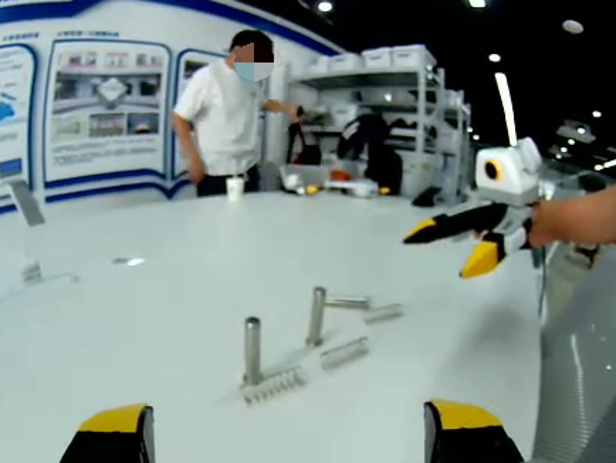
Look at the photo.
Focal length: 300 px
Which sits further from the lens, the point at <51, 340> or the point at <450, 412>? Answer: the point at <51, 340>
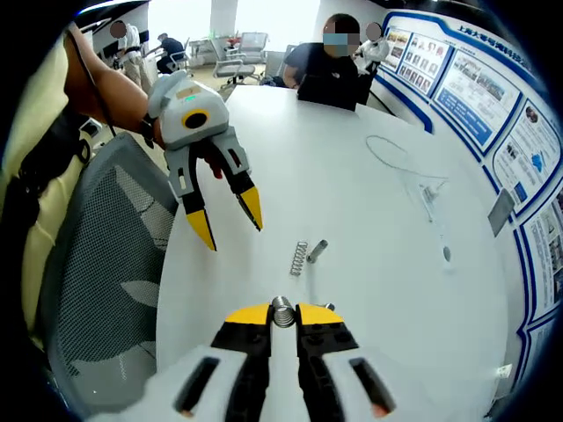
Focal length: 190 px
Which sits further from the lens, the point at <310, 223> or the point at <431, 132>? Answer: the point at <431, 132>
